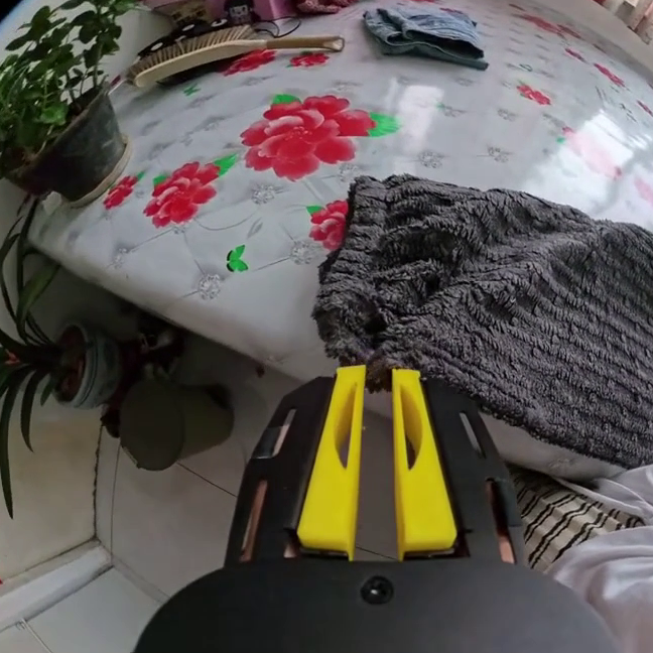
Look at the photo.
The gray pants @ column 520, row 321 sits 19.6 centimeters from the camera.
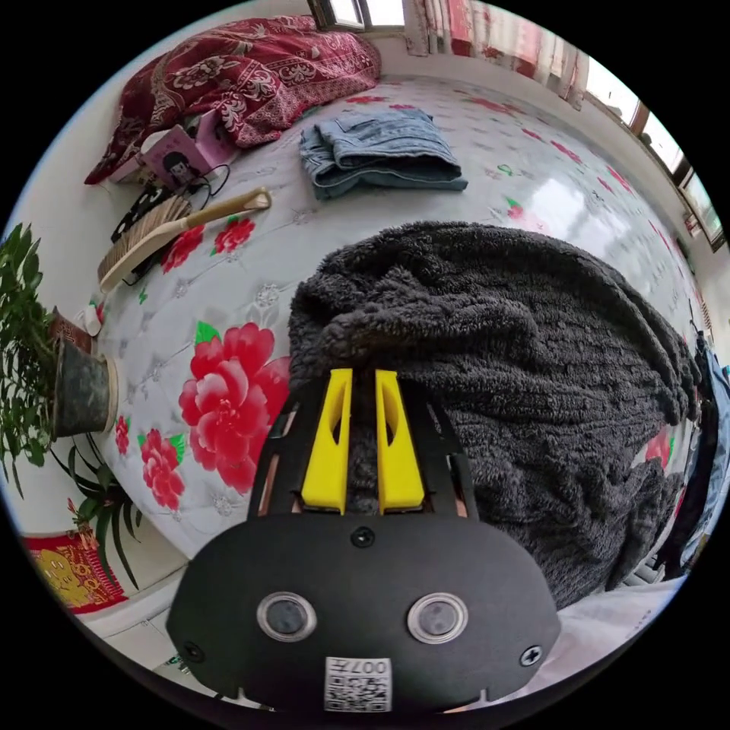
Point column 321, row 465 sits 7.0 centimeters from the camera.
